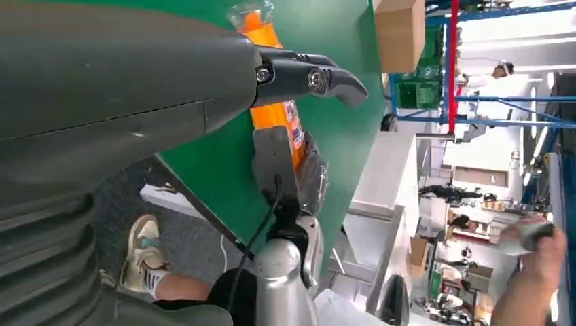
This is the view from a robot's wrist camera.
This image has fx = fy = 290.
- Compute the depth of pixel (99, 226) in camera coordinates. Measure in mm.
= 992
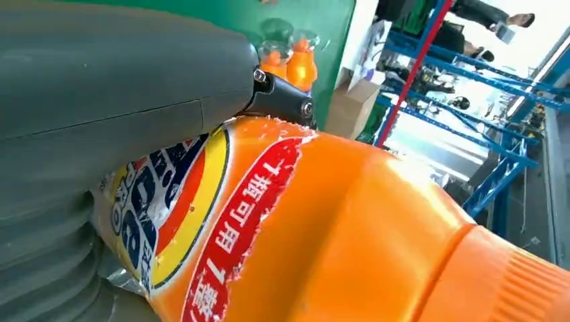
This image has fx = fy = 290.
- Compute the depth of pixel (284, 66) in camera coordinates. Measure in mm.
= 519
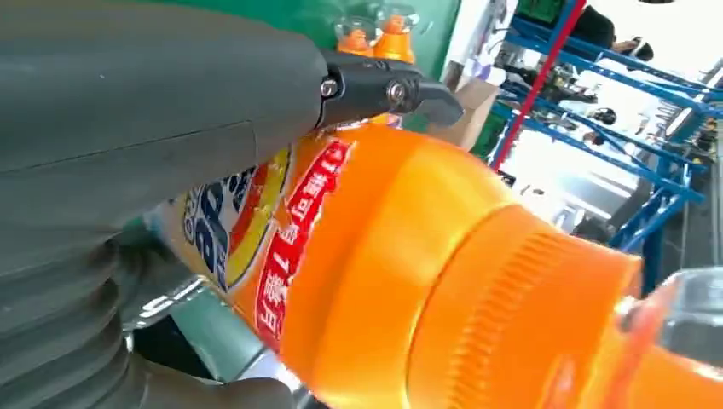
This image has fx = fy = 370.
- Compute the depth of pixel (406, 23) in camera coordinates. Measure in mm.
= 547
